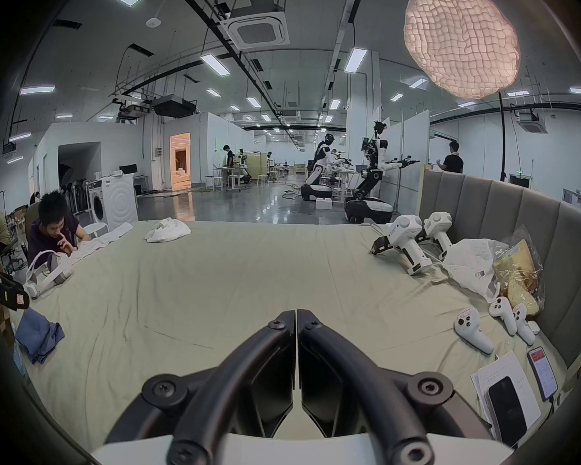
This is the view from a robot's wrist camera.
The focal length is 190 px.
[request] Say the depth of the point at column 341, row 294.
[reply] 0.46 m
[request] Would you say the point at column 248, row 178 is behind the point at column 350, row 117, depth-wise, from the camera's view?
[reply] yes
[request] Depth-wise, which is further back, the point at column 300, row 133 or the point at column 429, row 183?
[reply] the point at column 300, row 133
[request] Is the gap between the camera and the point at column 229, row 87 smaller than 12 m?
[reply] yes
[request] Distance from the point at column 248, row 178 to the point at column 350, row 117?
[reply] 4.06 m
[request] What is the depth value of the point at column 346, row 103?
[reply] 5.33 m
